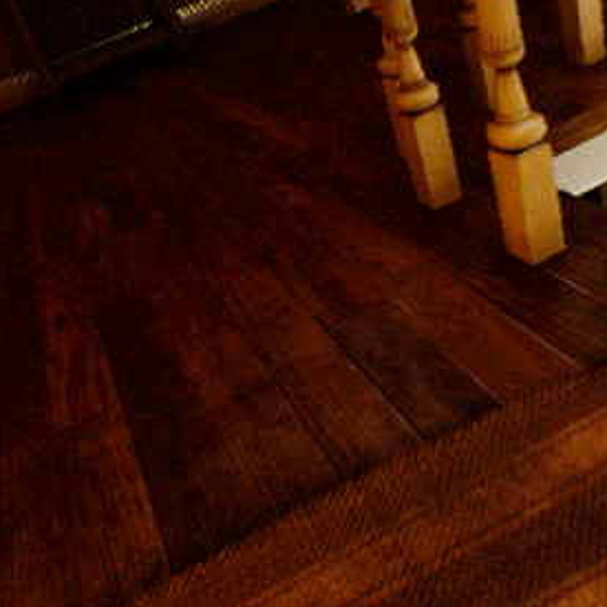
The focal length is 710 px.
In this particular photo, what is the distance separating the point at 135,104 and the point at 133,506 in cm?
248

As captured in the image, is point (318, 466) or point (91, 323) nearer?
point (318, 466)

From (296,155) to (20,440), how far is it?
1177mm

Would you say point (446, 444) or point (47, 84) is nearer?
point (446, 444)

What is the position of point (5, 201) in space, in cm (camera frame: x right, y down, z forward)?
(-114, -40, 262)

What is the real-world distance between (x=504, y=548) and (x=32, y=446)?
0.90 m

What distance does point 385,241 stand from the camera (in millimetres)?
1599

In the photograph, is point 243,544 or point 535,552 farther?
point 243,544

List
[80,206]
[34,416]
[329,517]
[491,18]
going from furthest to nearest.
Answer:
[80,206], [34,416], [491,18], [329,517]

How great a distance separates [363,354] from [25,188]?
1.90 meters

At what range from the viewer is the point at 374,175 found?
1.89 m

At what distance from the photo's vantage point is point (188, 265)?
178 cm

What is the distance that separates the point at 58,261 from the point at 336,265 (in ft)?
3.00

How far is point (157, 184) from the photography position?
230 centimetres

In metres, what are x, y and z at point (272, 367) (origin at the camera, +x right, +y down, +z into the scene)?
(-0.06, 0.11, 1.35)

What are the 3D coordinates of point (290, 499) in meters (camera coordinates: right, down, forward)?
(-0.02, 0.28, 1.09)

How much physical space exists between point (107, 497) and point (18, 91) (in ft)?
11.3

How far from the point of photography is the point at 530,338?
3.99ft

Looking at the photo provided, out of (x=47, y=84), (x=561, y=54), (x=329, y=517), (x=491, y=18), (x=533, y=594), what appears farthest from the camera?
(x=47, y=84)

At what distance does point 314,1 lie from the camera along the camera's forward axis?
3978 millimetres

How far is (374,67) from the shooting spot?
8.67 ft

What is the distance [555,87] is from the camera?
2008mm

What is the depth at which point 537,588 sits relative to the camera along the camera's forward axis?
845mm
